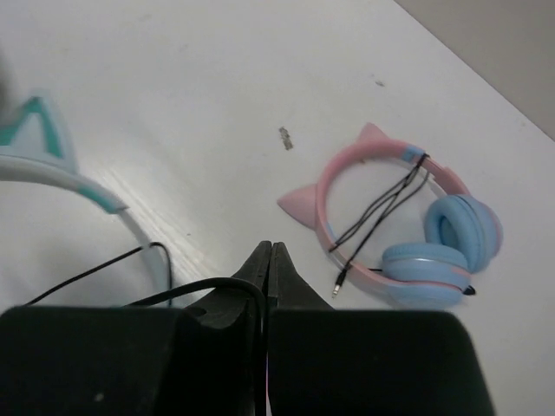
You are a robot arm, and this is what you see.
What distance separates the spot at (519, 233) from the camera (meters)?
0.444 metres
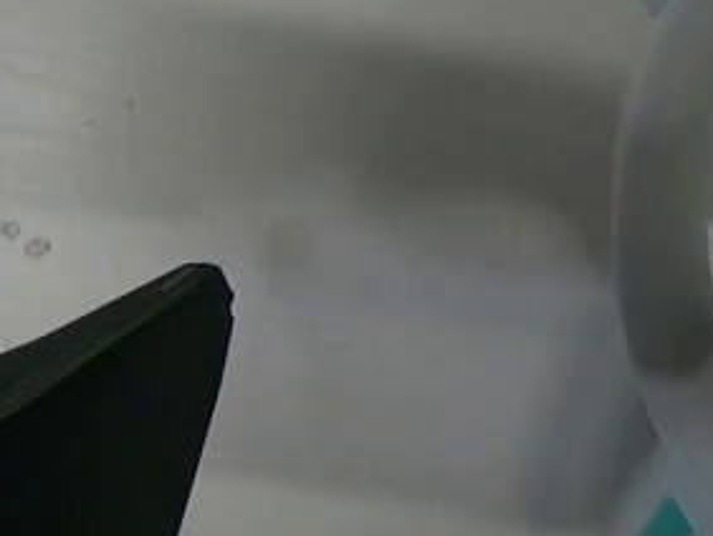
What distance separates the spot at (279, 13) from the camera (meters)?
0.151 metres
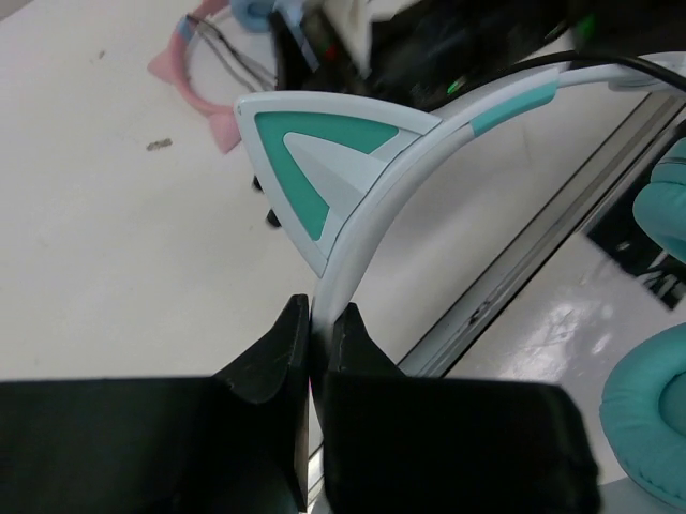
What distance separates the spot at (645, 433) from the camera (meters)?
0.149 metres
